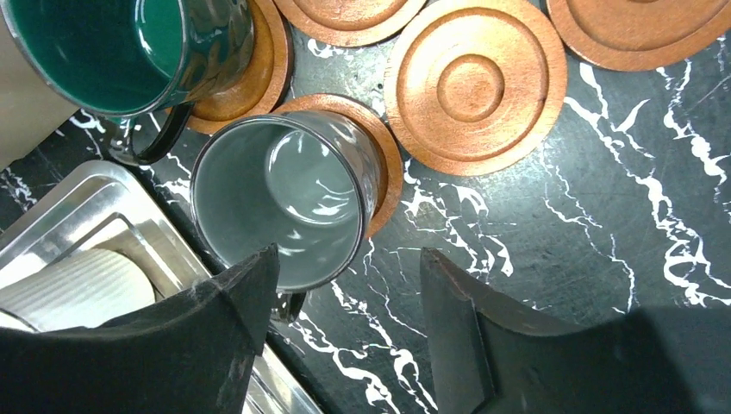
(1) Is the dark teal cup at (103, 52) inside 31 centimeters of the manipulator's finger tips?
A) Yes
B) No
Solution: A
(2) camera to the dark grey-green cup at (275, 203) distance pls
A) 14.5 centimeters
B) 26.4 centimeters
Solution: B
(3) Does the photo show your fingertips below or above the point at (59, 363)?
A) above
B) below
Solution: A
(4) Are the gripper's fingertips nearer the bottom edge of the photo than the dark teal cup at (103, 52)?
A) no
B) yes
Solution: B
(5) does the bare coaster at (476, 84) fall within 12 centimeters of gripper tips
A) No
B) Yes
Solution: A
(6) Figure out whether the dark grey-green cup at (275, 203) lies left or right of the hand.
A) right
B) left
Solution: B
